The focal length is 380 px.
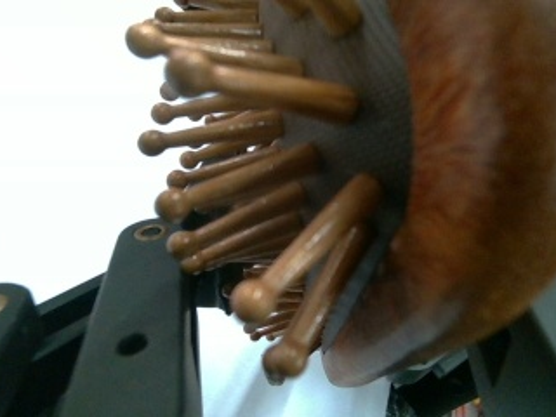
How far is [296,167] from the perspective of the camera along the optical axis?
2.73 inches

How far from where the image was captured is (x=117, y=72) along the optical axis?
1.183 ft

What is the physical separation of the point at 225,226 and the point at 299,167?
0.019 m

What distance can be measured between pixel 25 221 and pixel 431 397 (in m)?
0.330

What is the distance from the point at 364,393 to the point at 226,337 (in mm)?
126

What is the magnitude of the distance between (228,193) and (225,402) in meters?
0.202

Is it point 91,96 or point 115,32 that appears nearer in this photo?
point 91,96

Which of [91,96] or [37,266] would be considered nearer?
[37,266]

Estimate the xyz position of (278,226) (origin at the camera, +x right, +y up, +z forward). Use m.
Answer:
(0.000, -0.004, 0.078)

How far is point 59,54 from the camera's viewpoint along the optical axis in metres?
0.328

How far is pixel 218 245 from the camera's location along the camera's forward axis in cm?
7.7

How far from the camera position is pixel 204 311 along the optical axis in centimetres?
25.8

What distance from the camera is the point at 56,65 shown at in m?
0.318

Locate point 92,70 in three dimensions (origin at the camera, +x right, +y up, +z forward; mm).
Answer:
(-165, 123, 341)

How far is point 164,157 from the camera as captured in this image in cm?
32.8

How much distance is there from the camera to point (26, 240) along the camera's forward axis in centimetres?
21.9

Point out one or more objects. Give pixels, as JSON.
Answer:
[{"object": "ball-tipped pegs", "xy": [252, 164]}]

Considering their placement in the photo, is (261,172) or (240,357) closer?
(261,172)
